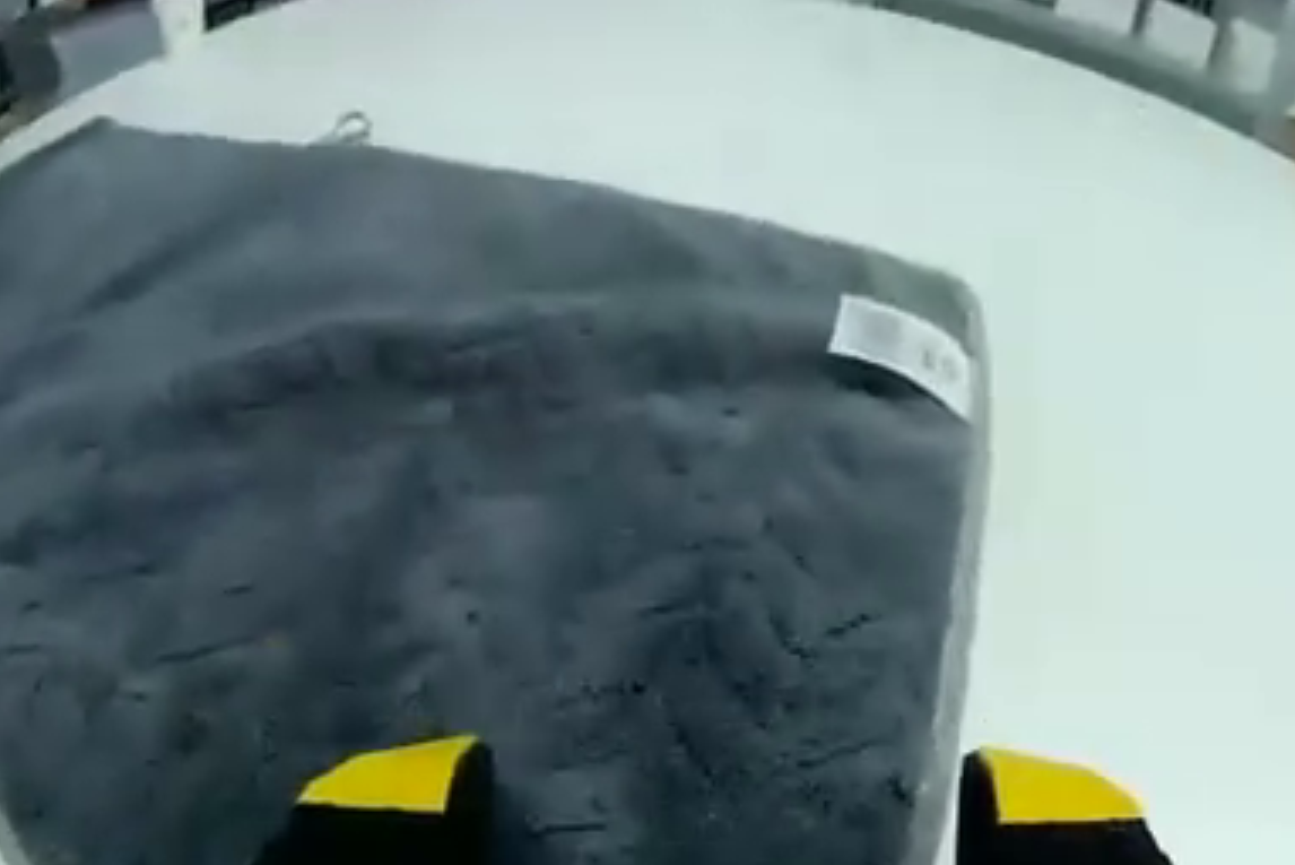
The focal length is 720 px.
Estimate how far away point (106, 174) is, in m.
0.332
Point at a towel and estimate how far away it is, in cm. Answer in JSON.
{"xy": [428, 466], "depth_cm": 18.5}
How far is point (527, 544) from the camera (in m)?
0.168
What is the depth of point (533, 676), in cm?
14.3
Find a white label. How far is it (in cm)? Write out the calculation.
Position in the image: (906, 354)
Edge pixels: (836, 315), (976, 385)
Span in pixels = √((976 − 836)² + (385 − 315)²) = 157 px
Actual span ≈ 5.3 cm
Distance = focal length × actual span ÷ span in pixels = 720 × 5.3 ÷ 157 = 24.3 cm
